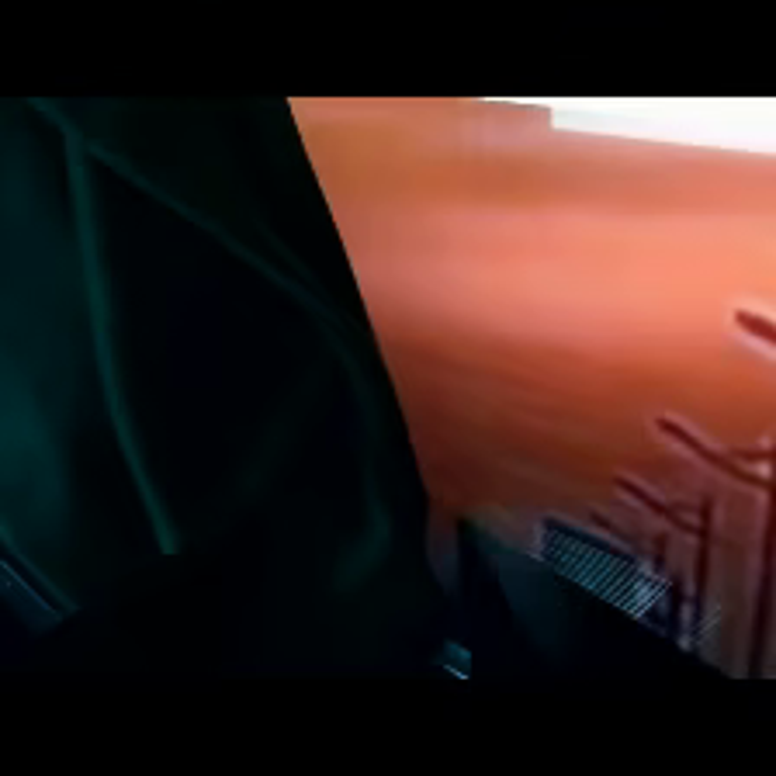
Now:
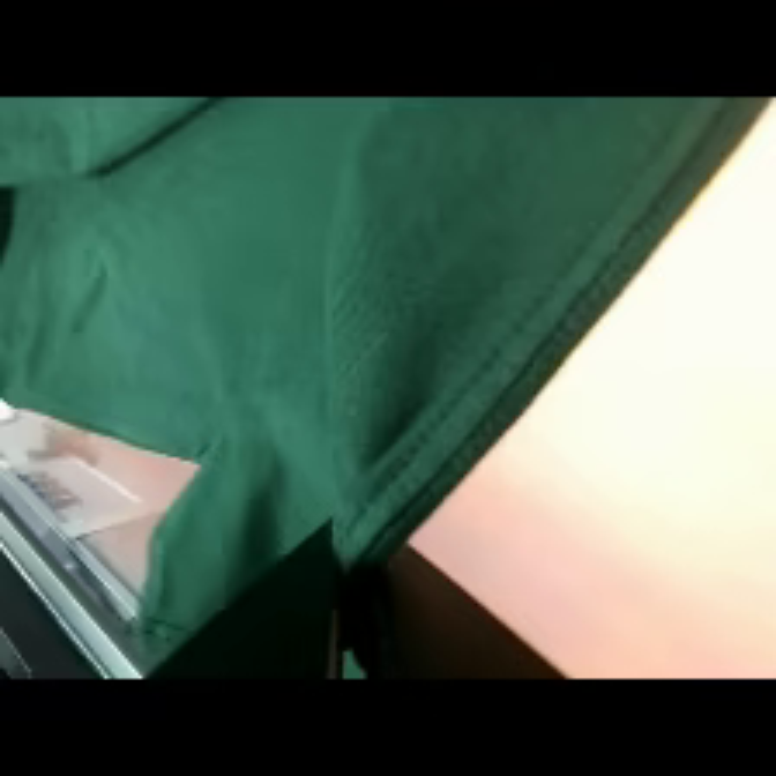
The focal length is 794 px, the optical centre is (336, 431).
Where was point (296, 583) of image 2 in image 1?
on the gripper
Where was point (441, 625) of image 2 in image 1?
on the gripper
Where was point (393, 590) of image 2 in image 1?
on the gripper
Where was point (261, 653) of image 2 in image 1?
on the gripper
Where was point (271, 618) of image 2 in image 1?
on the gripper
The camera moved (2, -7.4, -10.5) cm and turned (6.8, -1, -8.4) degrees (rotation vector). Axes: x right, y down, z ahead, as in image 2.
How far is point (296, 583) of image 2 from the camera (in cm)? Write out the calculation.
Same point in image 1: it moves with the camera, so can't triangulate
Estimated depth ~ 12.7 cm
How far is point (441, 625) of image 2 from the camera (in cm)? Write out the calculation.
Same point in image 1: it moves with the camera, so can't triangulate
Estimated depth ~ 11.4 cm
